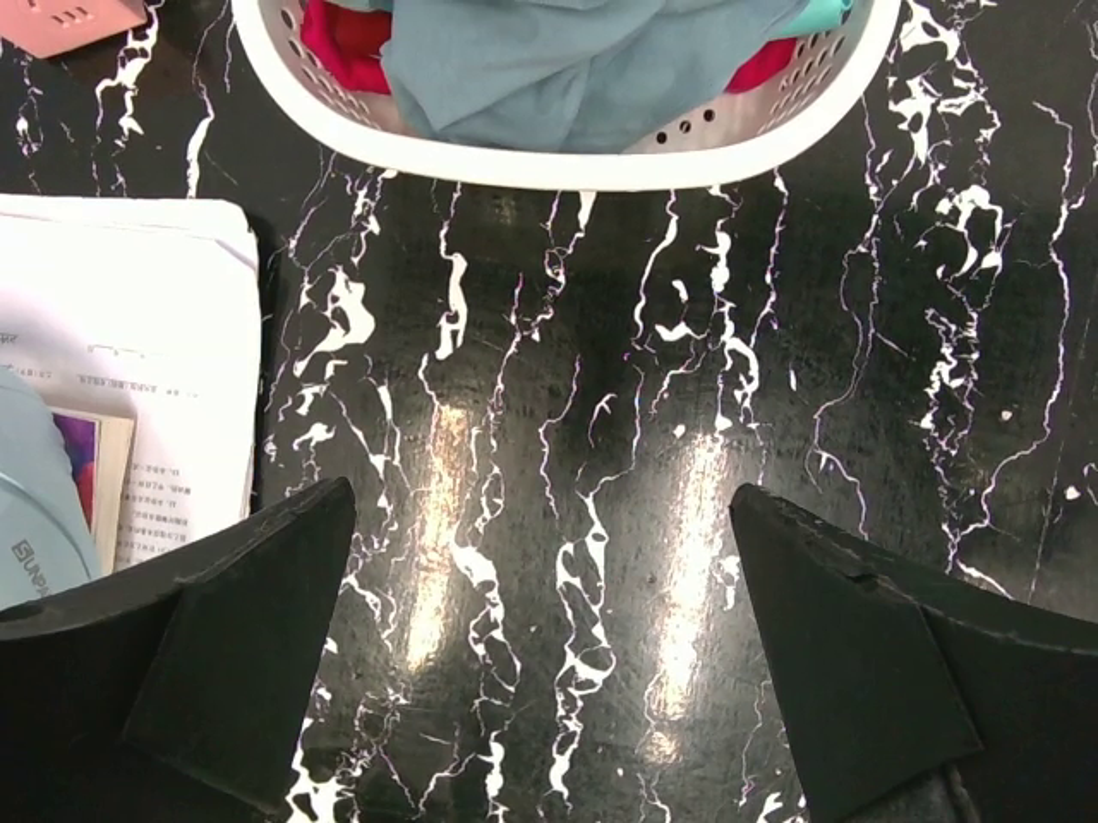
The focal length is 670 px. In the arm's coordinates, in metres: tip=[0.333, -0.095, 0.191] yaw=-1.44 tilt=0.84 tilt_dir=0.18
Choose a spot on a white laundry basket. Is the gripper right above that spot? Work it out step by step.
White laundry basket: at (745, 150)
Where the gripper would land: (565, 449)
Gap right in the picture ≈ 0.064 m
Gap up in the picture ≈ 0.113 m
Picture right, in the arm's axes = (cos(yaw), sin(yaw)) = (cos(-1.44), sin(-1.44)) = (0.130, -0.991)
Picture up, in the arm's axes = (-sin(yaw), cos(yaw)) = (0.991, 0.130)
Move = gap right × picture right + gap up × picture up = 0.064 × (0.130, -0.991) + 0.113 × (0.991, 0.130) = (0.120, -0.049) m
Target = tip + move = (0.333, -0.095) + (0.120, -0.049) = (0.453, -0.144) m
Distance to move = √(0.120² + (-0.049)²) = 0.130 m
Lined up (within 0.02 m)? 0.130 ≥ 0.02, so no
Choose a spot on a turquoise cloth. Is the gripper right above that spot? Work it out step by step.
Turquoise cloth: at (536, 76)
Where the gripper would land: (565, 449)
Gap right in the picture ≈ -0.008 m
Gap up in the picture ≈ 0.131 m
Picture right, in the arm's axes = (cos(yaw), sin(yaw)) = (cos(-1.44), sin(-1.44)) = (0.130, -0.991)
Picture up, in the arm's axes = (-sin(yaw), cos(yaw)) = (0.991, 0.130)
Move = gap right × picture right + gap up × picture up = -0.008 × (0.130, -0.991) + 0.131 × (0.991, 0.130) = (0.129, 0.025) m
Target = tip + move = (0.333, -0.095) + (0.129, 0.025) = (0.462, -0.070) m
Distance to move = √(0.129² + 0.025²) = 0.131 m
Lined up (within 0.02 m)? 0.131 ≥ 0.02, so no
